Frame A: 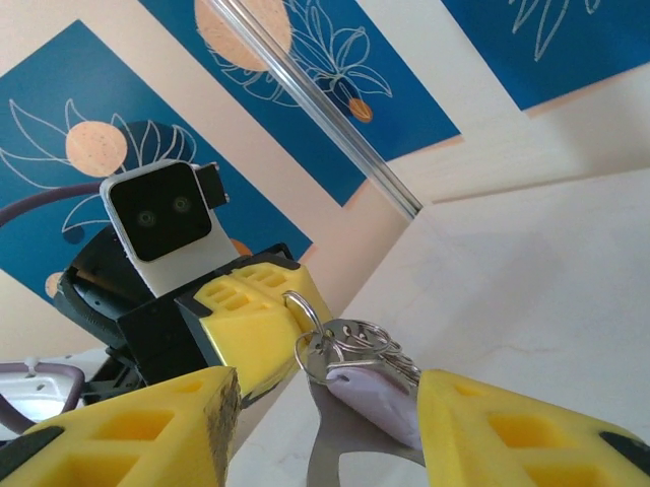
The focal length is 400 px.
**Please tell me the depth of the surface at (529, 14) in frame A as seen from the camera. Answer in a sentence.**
The depth of the surface at (529, 14) in frame A is 472 mm.

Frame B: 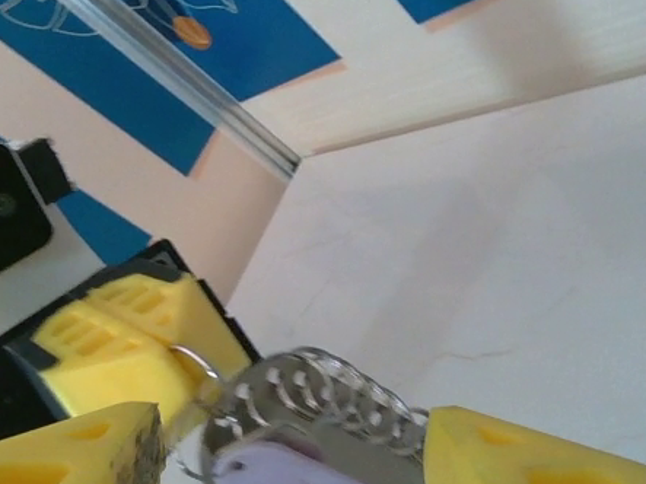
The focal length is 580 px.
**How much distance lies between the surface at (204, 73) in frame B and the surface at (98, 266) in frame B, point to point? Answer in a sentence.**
A straight line from the surface at (204, 73) in frame B to the surface at (98, 266) in frame B would be 703 mm long.

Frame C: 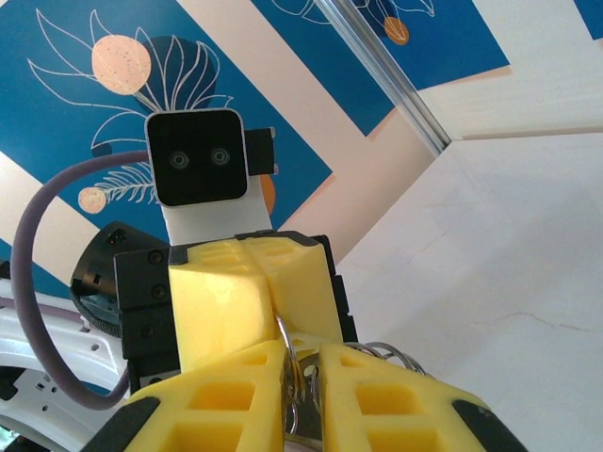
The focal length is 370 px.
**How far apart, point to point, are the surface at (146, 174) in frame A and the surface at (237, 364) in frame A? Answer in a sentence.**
In the real scene, the surface at (146, 174) in frame A and the surface at (237, 364) in frame A are separated by 105 mm, point to point.

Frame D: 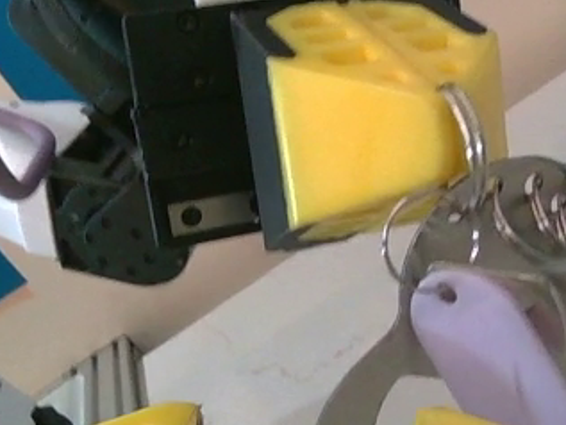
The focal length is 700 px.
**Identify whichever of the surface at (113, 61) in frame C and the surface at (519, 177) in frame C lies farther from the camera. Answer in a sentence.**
Comparing the surface at (113, 61) in frame C with the surface at (519, 177) in frame C, the object at greater depth is the surface at (113, 61) in frame C.

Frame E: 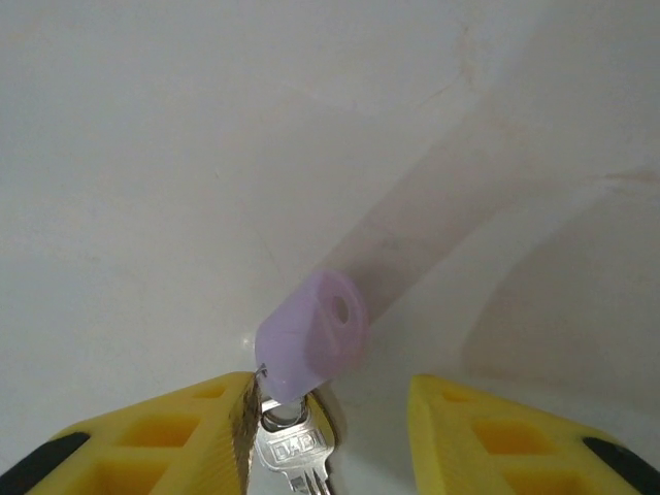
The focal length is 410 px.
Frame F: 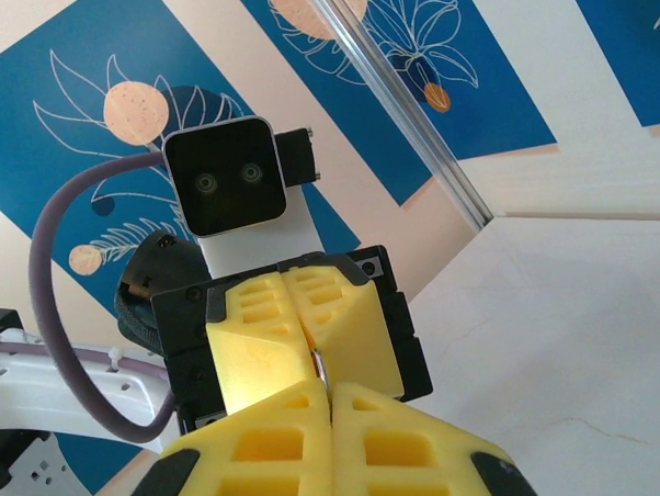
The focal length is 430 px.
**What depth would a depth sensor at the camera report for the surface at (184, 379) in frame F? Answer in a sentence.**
In camera coordinates, the surface at (184, 379) in frame F has a depth of 167 mm.

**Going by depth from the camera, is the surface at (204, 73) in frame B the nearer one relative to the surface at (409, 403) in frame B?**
no

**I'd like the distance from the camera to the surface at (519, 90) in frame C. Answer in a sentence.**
The depth of the surface at (519, 90) in frame C is 588 mm.

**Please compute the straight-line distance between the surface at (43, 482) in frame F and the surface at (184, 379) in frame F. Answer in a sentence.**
The direct distance between the surface at (43, 482) in frame F and the surface at (184, 379) in frame F works out to 316 mm.

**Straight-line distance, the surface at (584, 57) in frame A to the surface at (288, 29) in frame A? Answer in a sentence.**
The distance of the surface at (584, 57) in frame A from the surface at (288, 29) in frame A is about 529 mm.

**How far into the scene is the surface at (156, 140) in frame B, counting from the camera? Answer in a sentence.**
The camera is separated from the surface at (156, 140) in frame B by 851 mm.

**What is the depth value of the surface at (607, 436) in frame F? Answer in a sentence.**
As far as I can tell, the surface at (607, 436) in frame F is 386 mm from the camera.

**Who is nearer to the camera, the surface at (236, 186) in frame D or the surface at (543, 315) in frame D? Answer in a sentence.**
Comparing how far the surface at (236, 186) in frame D and the surface at (543, 315) in frame D are from the camera, the nearer is the surface at (543, 315) in frame D.

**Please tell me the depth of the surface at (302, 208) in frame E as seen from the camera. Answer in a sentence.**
Along the camera's viewing axis, the surface at (302, 208) in frame E is 110 mm out.

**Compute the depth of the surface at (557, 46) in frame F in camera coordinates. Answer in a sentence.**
The depth of the surface at (557, 46) in frame F is 513 mm.

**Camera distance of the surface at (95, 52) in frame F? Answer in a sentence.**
From the lens, the surface at (95, 52) in frame F is about 688 mm away.

